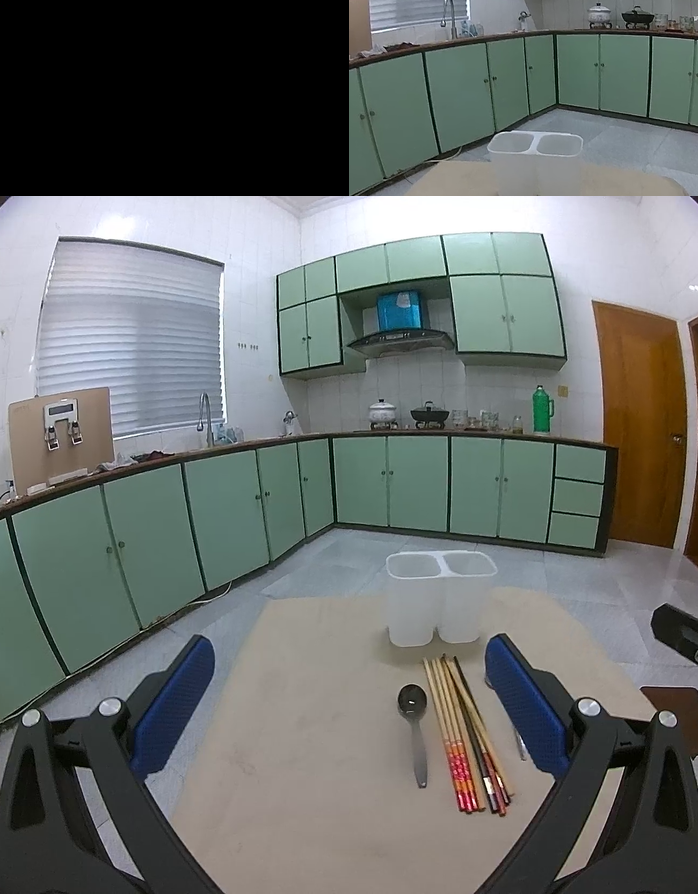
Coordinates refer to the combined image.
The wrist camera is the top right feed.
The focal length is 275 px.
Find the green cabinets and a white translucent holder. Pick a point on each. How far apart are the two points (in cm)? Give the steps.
Green cabinets: pixel (464, 98), depth ~ 182.3 cm
White translucent holder: pixel (537, 178), depth ~ 45.5 cm
Gap across the image ~ 65.1 cm
Depth gap = 182.3 - 45.5 = 136.8 cm
Total distance = sqrt(gap across the image**2 + depth gap**2) = sqrt(65.1**2 + 136.8**2) = 151.5 cm
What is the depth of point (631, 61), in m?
2.200
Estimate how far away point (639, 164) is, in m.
1.644
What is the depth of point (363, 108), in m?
1.256
